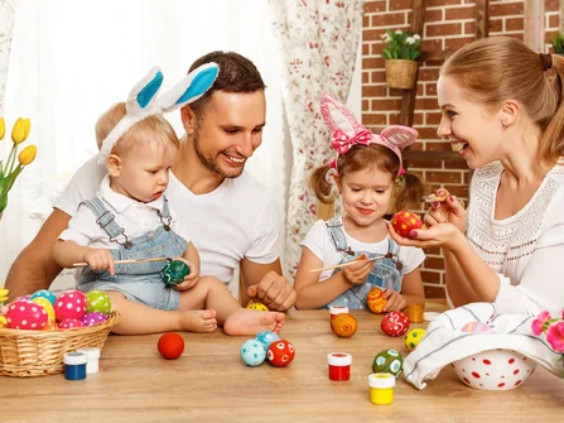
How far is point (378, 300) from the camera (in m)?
2.359
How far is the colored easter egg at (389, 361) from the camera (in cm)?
168.0
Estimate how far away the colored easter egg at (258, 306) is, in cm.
222.1
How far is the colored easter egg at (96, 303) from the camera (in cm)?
187.4
